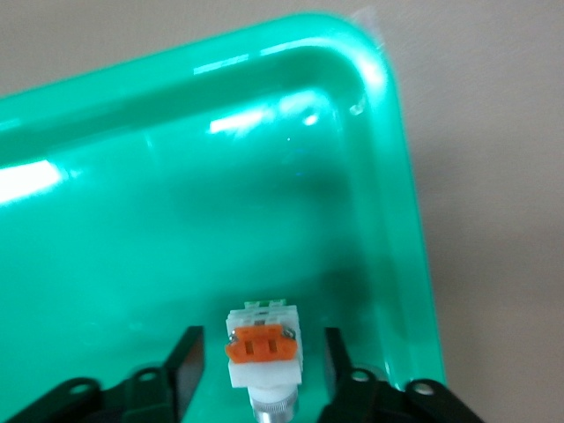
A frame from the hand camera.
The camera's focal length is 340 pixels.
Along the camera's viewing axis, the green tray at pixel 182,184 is 7 inches out.
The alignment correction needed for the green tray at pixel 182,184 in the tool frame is 2 inches to the left and 3 inches up.
